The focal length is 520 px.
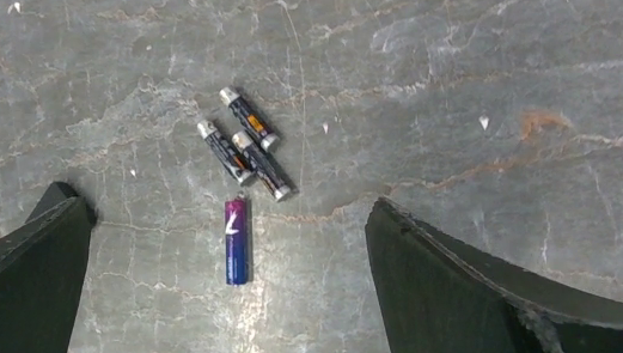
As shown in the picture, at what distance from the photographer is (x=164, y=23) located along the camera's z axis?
296 mm

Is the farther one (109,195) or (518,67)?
(109,195)

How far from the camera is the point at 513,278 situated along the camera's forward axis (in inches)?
3.74

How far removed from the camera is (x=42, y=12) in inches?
12.80

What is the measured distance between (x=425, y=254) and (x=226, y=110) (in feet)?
0.631

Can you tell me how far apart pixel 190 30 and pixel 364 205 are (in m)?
0.141

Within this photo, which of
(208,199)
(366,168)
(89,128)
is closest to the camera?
(366,168)

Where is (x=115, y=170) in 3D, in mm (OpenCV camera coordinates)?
(-119, -3, 300)

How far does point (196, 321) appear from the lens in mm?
278

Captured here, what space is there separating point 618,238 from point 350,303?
4.46 inches

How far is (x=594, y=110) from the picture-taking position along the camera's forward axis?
0.233m

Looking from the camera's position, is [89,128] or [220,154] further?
[89,128]

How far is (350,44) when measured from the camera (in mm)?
264

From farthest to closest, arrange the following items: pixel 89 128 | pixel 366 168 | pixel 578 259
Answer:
pixel 89 128 → pixel 366 168 → pixel 578 259

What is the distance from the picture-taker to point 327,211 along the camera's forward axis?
0.859 feet

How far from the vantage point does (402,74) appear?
25.6 cm

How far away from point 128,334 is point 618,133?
0.261m

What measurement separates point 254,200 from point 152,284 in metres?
0.079

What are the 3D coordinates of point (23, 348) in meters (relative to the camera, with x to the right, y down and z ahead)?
(-0.057, 0.034, 0.096)

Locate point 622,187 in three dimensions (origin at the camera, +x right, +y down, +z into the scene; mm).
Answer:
(124, 4, 229)

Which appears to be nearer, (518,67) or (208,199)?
(518,67)

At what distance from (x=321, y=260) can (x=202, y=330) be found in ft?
0.253

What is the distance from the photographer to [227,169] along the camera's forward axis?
270 mm
